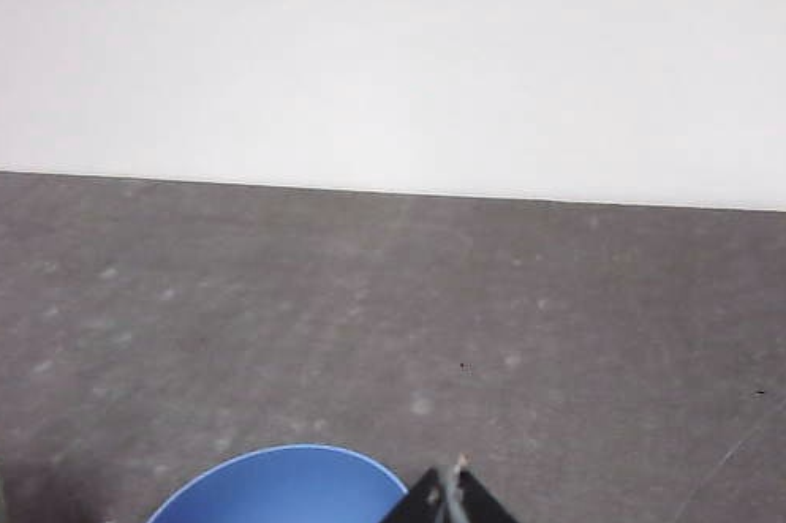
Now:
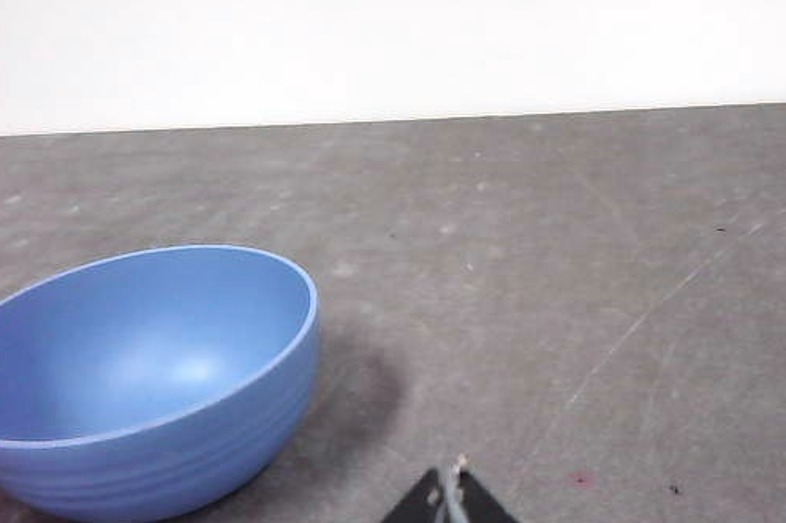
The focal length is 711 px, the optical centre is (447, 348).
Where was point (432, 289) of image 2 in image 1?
[500, 442]
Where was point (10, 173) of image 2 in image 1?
[100, 234]
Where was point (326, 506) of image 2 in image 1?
out of view
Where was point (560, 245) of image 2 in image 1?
[614, 396]
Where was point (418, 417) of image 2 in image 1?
out of view
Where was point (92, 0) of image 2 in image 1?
[177, 64]
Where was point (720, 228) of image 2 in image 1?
[759, 390]
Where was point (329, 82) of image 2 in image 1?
[398, 156]
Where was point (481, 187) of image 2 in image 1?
[542, 305]
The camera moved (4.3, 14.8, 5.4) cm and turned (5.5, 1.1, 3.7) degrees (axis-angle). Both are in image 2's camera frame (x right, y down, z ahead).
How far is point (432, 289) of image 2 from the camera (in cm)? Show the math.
Same point in image 1: (500, 442)
Lens distortion: small
Without the rotation = (500, 442) rotated by (-5.5, -1.1, -3.7) degrees = (495, 509)
Shift in y = 509 - 289 = 220 px
Pixels from centre = 509 - 348 = 161 px
Depth = (focal length * move down - pixels from centre * move ahead) / shift = (711 * 14.8 - 161 * 5.4) / 220 = (10522.8 - 869.4) / 220 = 9653.4 / 220 = 43.9 cm
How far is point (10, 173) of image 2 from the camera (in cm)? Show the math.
Same point in image 1: (100, 234)
Lens distortion: small
Without the rotation = (100, 234) rotated by (-5.5, -1.1, -3.7) degrees = (82, 325)
Shift in y = 325 - 173 = 152 px
Pixels from centre = 325 - 348 = -23 px
Depth = (focal length * move down - pixels from centre * move ahead) / shift = (711 * 14.8 - (-23) * 5.4) / 152 = (10522.8 - (-124.2)) / 152 = 10647 / 152 = 70.0 cm
